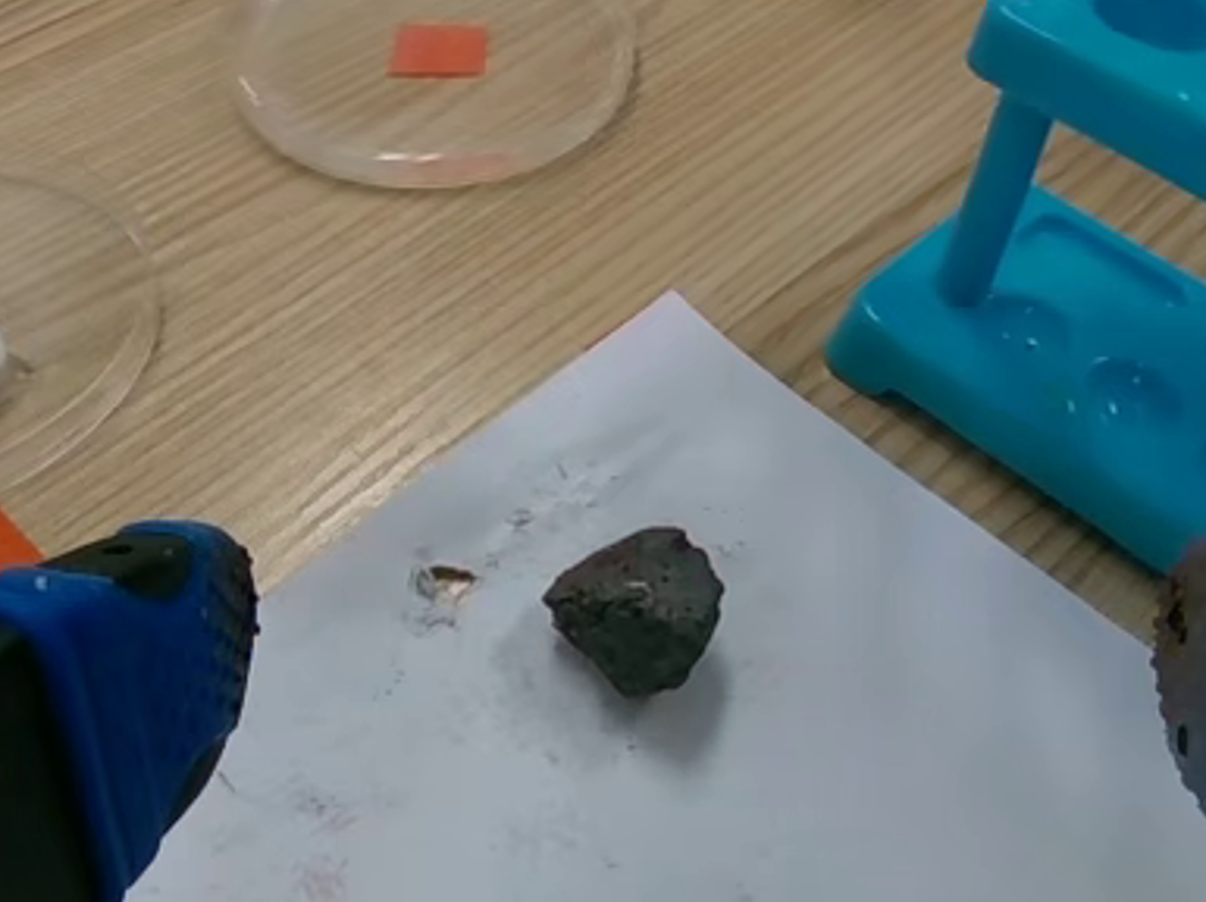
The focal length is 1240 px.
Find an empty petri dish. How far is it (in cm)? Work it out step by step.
Pixel: (436, 51)
Endpoints: (230, 57), (634, 57)
Size in pixels = 634 - 230 = 404 px
Physical size ≈ 9.1 cm
Distance = focal length × physical size / size in pixels = 1240 × 9.1 / 404 = 27.9 cm
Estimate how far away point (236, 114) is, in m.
0.267
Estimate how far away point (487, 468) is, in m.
0.212
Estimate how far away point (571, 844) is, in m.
0.176
